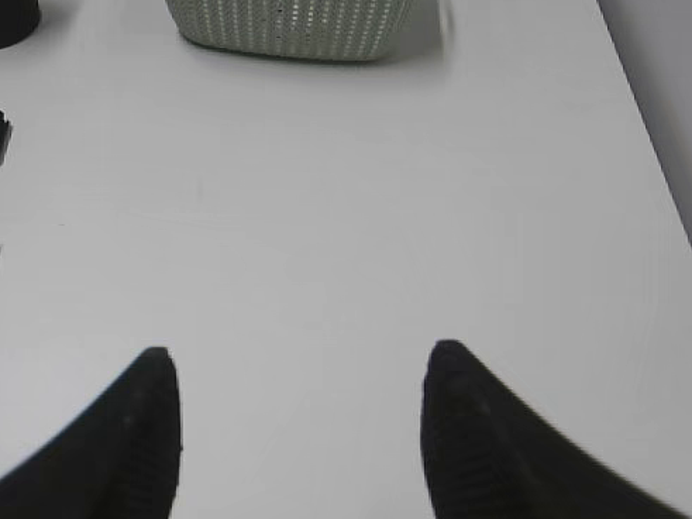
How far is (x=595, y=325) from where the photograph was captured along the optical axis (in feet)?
1.306

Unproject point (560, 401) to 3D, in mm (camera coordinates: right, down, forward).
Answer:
(111, 74, 367)

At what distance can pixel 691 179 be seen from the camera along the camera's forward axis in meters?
0.478

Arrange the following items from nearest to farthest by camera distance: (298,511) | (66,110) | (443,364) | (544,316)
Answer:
(443,364) < (298,511) < (544,316) < (66,110)

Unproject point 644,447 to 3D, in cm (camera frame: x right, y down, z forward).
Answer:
(14.9, 9.4, 35.8)

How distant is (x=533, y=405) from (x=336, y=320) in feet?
0.365

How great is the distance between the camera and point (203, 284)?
384 millimetres

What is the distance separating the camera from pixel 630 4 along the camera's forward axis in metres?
0.578

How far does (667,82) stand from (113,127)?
395mm

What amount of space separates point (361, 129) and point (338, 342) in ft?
0.548

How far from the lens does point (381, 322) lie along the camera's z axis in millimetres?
383

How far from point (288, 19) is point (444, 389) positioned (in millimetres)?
414

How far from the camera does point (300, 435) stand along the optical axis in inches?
13.36

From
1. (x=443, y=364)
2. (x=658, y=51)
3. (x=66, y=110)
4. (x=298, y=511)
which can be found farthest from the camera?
(x=658, y=51)

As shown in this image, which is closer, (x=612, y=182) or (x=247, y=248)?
(x=247, y=248)

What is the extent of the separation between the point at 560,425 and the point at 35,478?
0.322 meters

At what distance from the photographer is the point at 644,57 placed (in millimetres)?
550

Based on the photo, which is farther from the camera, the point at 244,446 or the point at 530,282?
the point at 530,282

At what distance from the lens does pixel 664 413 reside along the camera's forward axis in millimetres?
370

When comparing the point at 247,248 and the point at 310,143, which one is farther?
the point at 310,143

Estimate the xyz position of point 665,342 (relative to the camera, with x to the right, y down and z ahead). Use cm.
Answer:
(17.8, 4.6, 39.7)

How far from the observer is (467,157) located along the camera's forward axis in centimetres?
46.6

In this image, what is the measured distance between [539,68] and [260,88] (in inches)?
8.35
